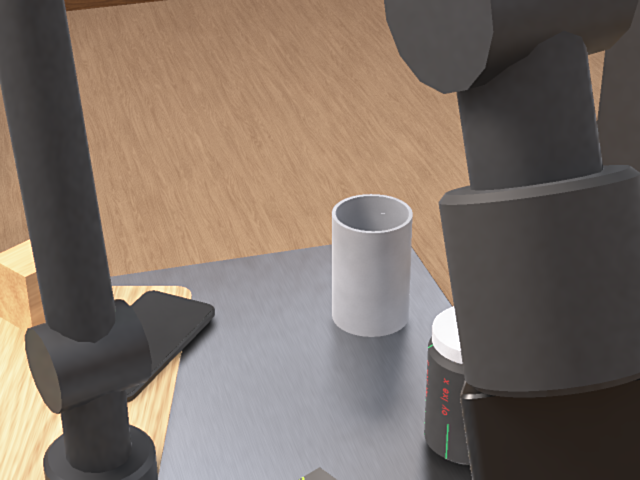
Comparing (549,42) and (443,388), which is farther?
(443,388)

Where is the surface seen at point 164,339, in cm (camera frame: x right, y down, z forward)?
(-13.5, 8.6, 112.1)

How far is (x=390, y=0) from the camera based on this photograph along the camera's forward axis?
470 mm

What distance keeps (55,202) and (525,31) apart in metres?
0.469

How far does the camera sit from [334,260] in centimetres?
112.9

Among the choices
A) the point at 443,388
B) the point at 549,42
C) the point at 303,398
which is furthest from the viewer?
the point at 303,398

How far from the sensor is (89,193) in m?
0.849

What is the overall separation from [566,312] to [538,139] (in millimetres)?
61

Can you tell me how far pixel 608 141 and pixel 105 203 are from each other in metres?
1.170

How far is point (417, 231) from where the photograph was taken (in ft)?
9.559

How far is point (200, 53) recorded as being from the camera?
3852mm

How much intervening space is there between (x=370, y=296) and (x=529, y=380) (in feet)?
2.216

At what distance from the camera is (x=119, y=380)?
0.891m

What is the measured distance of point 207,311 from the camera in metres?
1.159

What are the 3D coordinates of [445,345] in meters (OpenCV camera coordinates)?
(0.092, 0.077, 0.944)

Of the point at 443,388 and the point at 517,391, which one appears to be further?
the point at 443,388

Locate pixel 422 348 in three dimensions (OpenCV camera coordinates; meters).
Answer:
(0.089, 0.095, 1.126)

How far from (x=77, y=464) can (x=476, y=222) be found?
1.828ft

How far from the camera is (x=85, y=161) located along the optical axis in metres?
0.842

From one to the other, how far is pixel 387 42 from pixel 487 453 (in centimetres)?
352.3

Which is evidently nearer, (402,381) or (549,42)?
(549,42)

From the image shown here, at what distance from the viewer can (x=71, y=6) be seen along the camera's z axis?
4172 mm

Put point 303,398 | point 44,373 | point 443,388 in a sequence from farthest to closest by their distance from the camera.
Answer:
point 303,398 → point 443,388 → point 44,373
